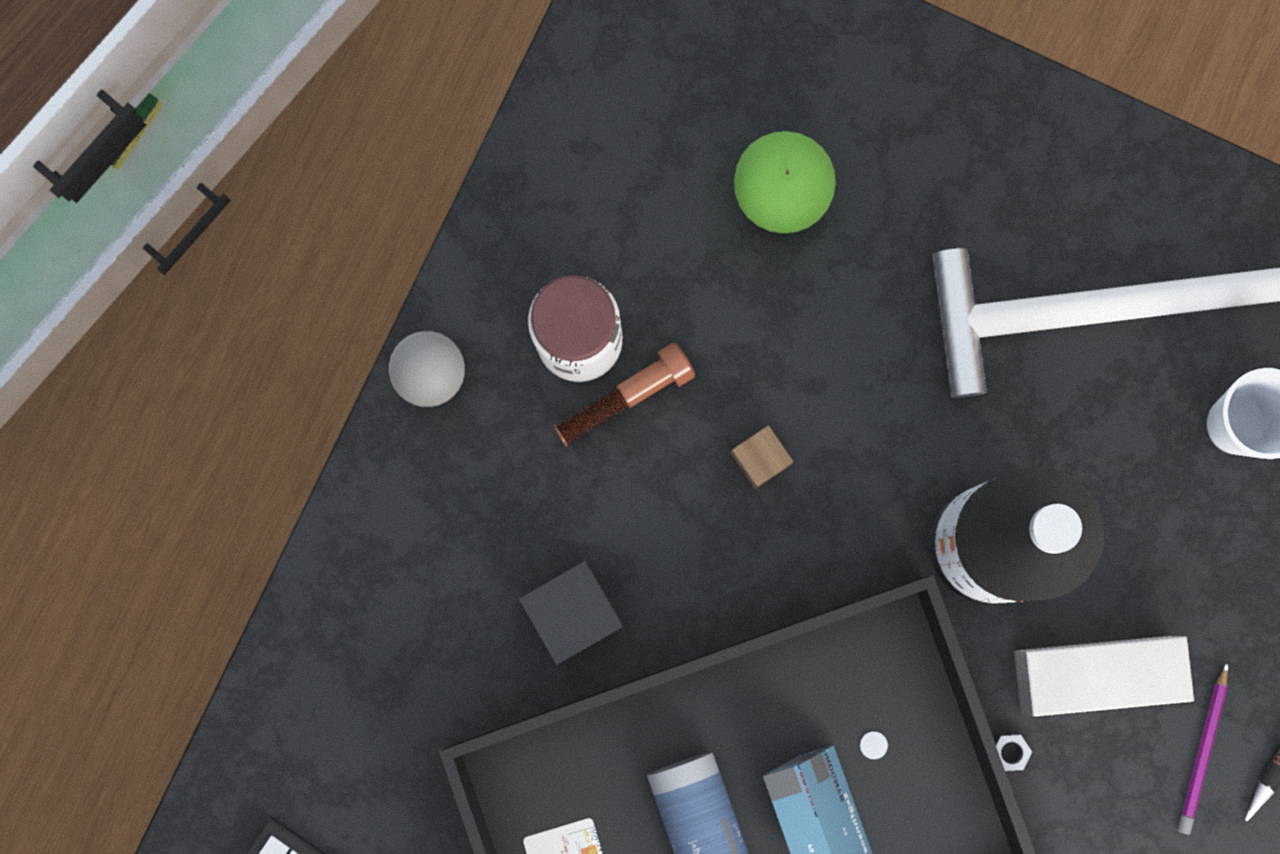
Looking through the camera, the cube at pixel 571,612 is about 1.68 m away.
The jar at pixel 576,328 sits 1.63 m from the camera.
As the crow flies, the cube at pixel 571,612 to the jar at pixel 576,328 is 0.21 m.
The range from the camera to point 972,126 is 1.77 m.
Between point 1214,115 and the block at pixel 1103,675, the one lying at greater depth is point 1214,115.
